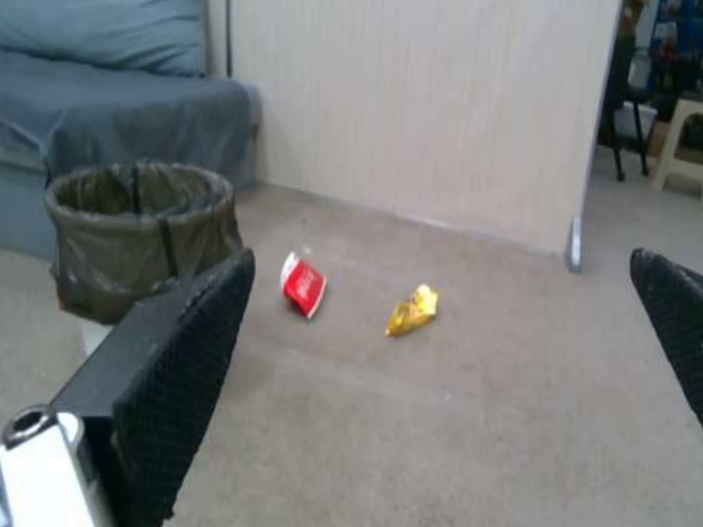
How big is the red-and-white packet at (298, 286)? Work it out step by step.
Real size ~ 8.5 cm
Edge pixels: (290, 298), (313, 268)
Size in pixels = sqrt((313 - 290)**2 + (298 - 268)**2) = 38 px
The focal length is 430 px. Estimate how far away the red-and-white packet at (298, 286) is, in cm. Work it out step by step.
Depth = focal length * real size / size in pixels = 430 * 8.5 / 38 = 96.2 cm
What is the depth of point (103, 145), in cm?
94.8
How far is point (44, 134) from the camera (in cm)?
86.6
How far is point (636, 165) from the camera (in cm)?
338.4
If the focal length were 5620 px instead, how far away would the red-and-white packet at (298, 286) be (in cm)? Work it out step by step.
Depth = focal length * real size / size in pixels = 5620 * 8.5 / 38 = 1257.1 cm
